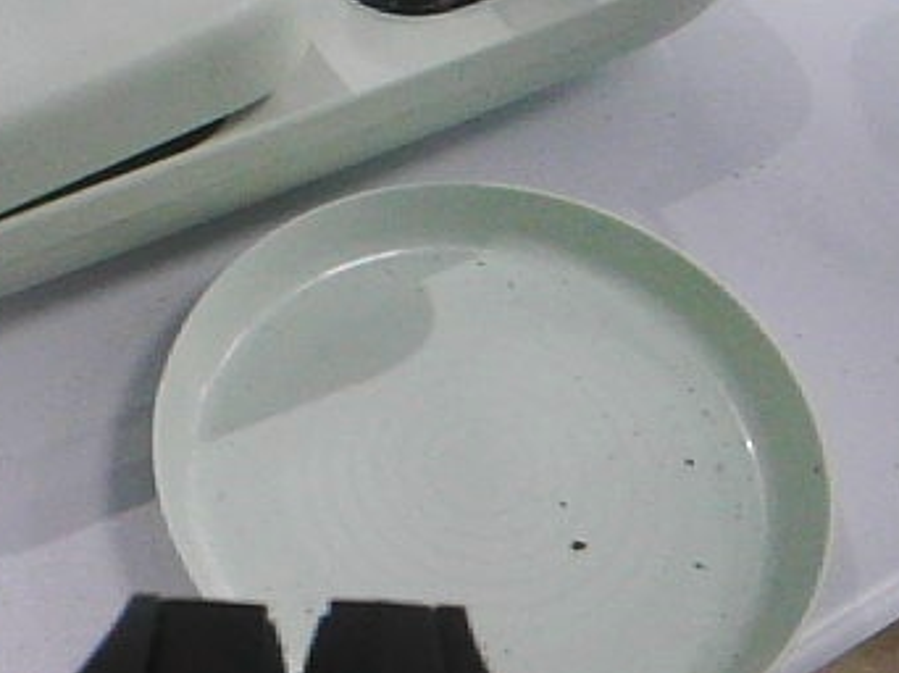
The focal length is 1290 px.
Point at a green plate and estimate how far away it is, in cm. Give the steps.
Position in the image: (474, 395)
Edges: (182, 330), (816, 586)
Apparent size = sqrt((816 - 182)^2 + (586 - 330)^2) = 684 px
Actual size: about 18.4 cm
Distance = focal length * actual size / apparent size = 1290 * 18.4 / 684 = 34.7 cm
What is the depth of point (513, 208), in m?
0.403
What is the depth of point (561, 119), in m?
0.449
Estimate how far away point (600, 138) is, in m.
0.446
